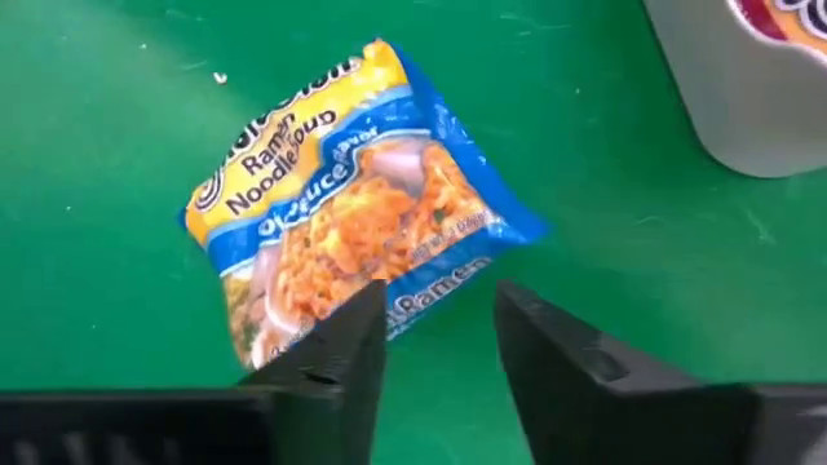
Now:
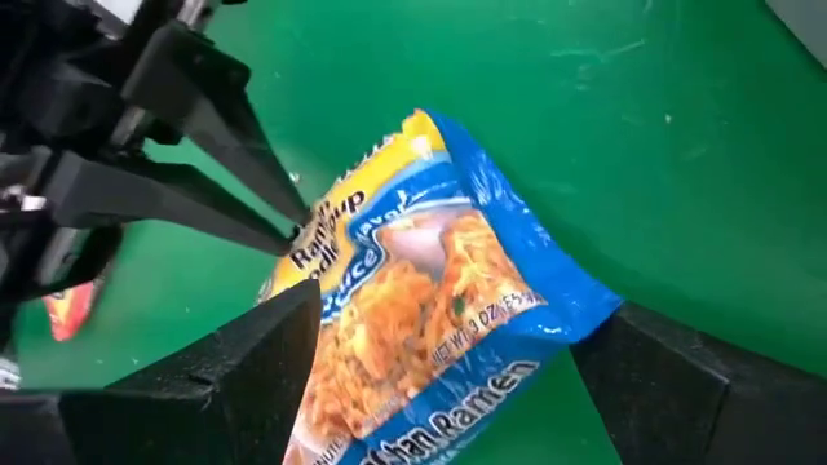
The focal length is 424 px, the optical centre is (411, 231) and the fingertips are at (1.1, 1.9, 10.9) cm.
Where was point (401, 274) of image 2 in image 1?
[375, 188]
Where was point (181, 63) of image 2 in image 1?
out of view
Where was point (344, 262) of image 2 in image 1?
[305, 173]
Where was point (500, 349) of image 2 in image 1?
[470, 249]
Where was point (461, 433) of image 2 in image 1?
[419, 311]
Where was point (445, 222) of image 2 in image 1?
[419, 150]
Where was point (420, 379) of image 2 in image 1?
[395, 271]
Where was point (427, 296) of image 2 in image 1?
[406, 208]
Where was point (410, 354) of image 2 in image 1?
[389, 252]
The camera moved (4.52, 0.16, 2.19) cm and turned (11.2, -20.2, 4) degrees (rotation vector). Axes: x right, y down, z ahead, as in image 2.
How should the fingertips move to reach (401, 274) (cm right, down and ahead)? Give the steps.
Match in image 1: (375, 188)
Lens distortion: small
Without the rotation = (375, 188) rotated by (-11.2, 20.2, -4) degrees = (528, 269)
Parallax in x = 528 - 401 = 127 px
Pixels from centre = 528 - 411 = 117 px
Depth = (focal length × move right - pixels from centre × move ahead) / parallax = (424 × 4.52 - 117 × 2.19) / 127 = (1916.48 - 256.23) / 127 = 1660.25 / 127 = 13.1 cm
Right of the camera = (x - centre x) × depth / focal length = (401 - 411) × 13.1 / 424 = -0.3 cm
Down from the camera = (y - centre y) × depth / focal length = (274 - 231) × 13.1 / 424 = 1.3 cm
From the fingertips = (right, down, depth) - fingertips = (-0.3, 1.3, 13.1) - (1.1, 1.9, 10.9) = (-1.4, -0.6, 2.2) cm
Between the fingers? no
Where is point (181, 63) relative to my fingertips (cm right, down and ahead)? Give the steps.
Match in image 1: out of view, so can't triangulate
Estimated depth ≈ 15.2 cm
Right of the camera ≈ -8.4 cm
Down from the camera ≈ -6.1 cm
From the fingertips = (right, down, depth) - fingertips = (-8.4, -6.1, 15.2) - (1.1, 1.9, 10.9) = (-9.5, -8.0, 4.3) cm
Between the fingers? no
